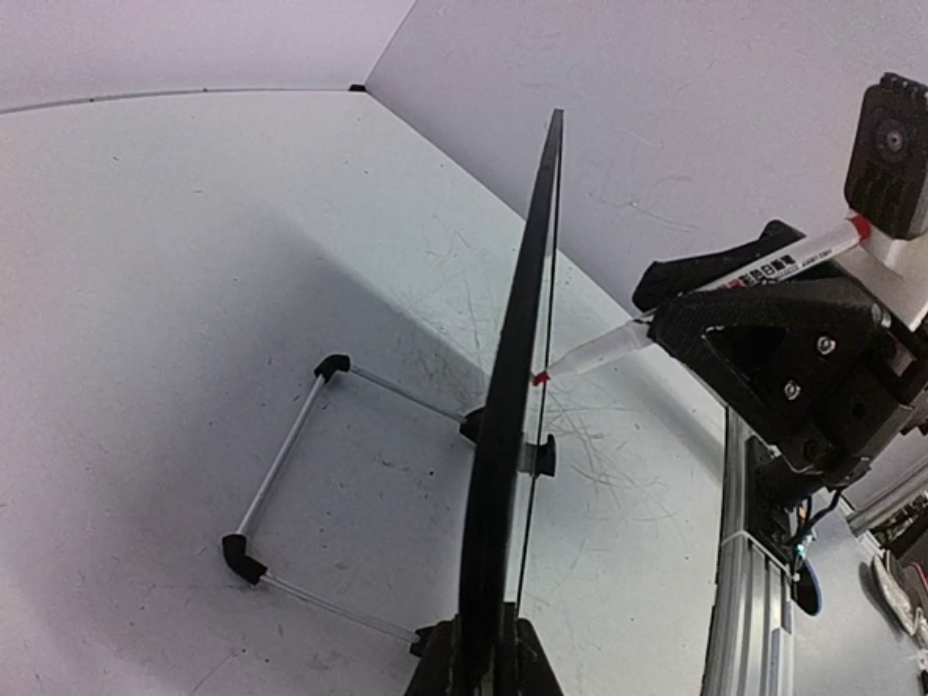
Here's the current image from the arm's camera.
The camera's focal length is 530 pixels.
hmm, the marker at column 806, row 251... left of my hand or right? right
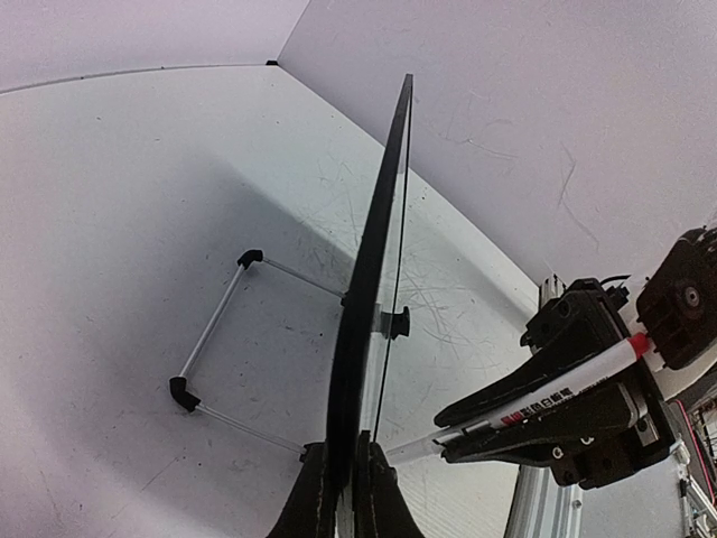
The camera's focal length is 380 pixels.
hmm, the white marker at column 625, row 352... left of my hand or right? right
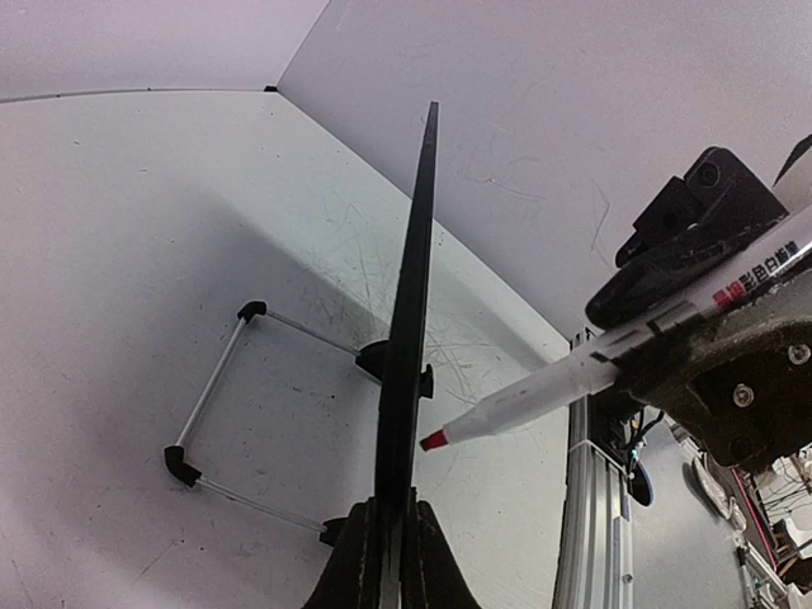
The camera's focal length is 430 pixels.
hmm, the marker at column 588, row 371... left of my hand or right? right
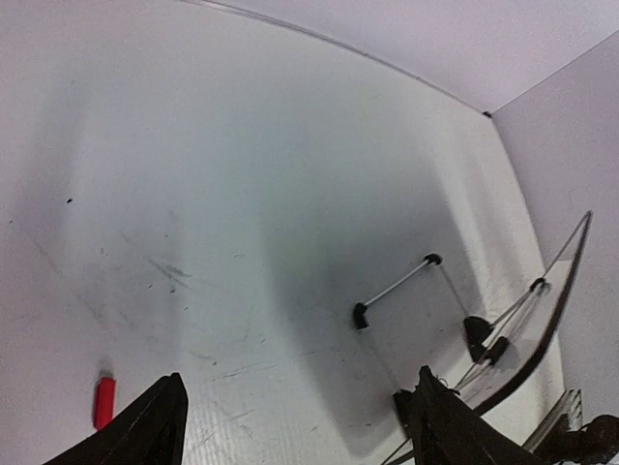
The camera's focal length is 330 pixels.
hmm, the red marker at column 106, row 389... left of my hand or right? left
